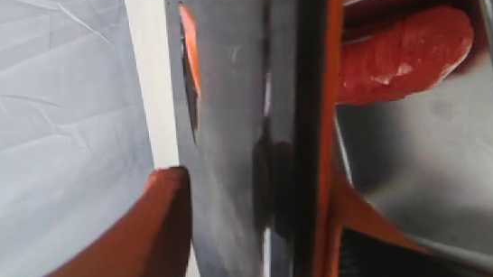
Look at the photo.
Could you tell me the side and height adjustment to line the gripper up with the sausage at (405, 59) in centimeters? Right: 5.8 centimeters, up: 2.2 centimeters
Robot, how far forward along the approach axis is the sausage at (405, 59) from your fingertips in centimeters? Around 5.6 centimeters
